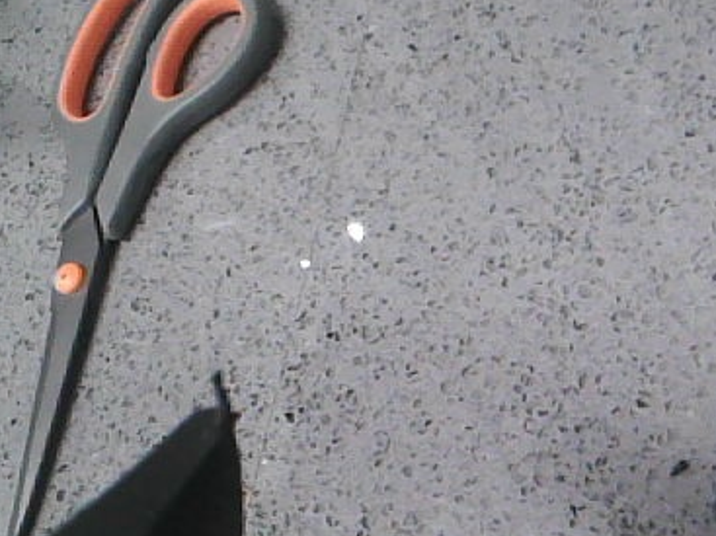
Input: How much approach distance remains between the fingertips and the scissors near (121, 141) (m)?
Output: Looks like 0.202 metres.
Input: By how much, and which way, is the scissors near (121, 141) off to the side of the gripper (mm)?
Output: Best guess: 116 millimetres left.
